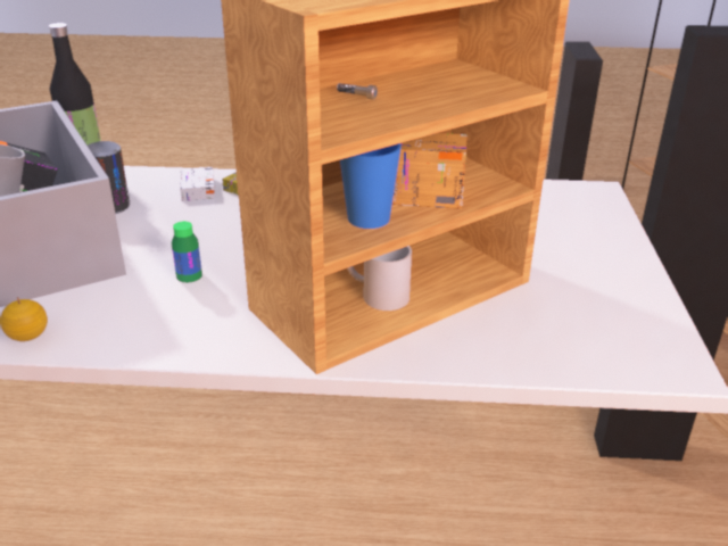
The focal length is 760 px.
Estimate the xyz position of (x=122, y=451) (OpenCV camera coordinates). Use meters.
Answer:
(-0.656, 0.483, 2.051)

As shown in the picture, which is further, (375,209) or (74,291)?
(74,291)

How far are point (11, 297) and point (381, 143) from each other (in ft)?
2.08

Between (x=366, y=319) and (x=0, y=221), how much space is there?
0.54 metres

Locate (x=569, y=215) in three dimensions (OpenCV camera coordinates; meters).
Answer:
(0.383, -0.107, 1.411)

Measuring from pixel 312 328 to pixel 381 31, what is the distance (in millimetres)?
430

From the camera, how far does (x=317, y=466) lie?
2006 millimetres

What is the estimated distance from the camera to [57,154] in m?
1.46

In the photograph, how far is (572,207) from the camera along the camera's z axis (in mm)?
1439

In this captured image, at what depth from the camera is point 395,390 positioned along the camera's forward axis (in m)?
1.01

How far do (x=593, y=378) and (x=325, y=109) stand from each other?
0.50 m

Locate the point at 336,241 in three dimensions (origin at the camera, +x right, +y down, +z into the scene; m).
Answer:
(-0.036, -0.041, 0.981)

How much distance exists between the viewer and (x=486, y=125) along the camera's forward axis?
115.9cm

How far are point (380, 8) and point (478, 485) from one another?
143.9 cm

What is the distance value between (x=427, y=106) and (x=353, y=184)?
0.462 ft

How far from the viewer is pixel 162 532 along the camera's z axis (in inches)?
71.68

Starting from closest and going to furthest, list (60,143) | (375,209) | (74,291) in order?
1. (375,209)
2. (74,291)
3. (60,143)

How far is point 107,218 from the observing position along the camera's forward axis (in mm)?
1162

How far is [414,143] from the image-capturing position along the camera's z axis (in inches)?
41.21

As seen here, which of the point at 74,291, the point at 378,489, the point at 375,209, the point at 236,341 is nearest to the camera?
the point at 375,209

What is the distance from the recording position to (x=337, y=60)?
104.1 cm

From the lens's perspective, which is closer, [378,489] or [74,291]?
[74,291]
